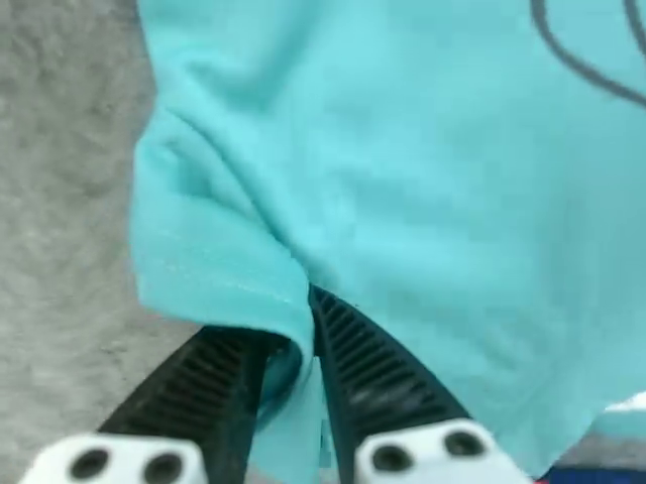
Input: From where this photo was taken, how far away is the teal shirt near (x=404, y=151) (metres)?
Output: That's 0.124 m.
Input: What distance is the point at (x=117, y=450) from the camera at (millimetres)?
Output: Estimated at 74 mm.
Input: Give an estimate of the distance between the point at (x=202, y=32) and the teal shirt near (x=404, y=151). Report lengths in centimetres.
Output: Approximately 5.9 cm.
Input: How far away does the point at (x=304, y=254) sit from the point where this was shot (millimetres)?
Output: The point at (x=304, y=254) sits about 133 mm away.
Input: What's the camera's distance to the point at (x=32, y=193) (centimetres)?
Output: The depth is 13.4 cm.
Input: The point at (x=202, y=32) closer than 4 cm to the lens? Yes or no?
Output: No
